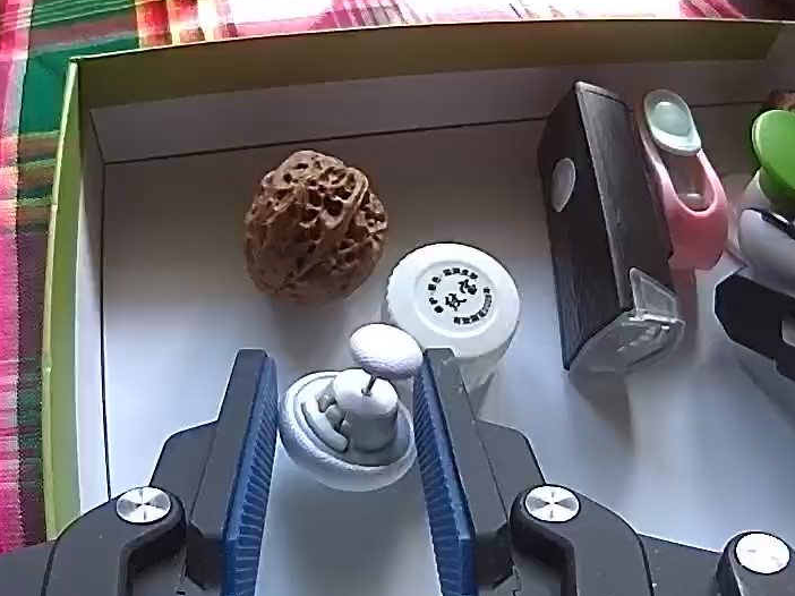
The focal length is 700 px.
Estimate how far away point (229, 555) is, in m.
0.072
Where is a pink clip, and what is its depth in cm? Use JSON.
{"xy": [692, 193], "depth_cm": 15.8}
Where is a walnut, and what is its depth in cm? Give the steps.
Location: (315, 223)
Opposite edges: (287, 299), (341, 161)
Size in the image = sqrt((341 - 287)^2 + (299 - 161)^2) = 148 px
Physical size: about 3.0 cm
Distance = focal length * physical size / size in the image = 700 * 3.0 / 148 = 14.2 cm
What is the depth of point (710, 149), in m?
0.191
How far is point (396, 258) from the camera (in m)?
0.160
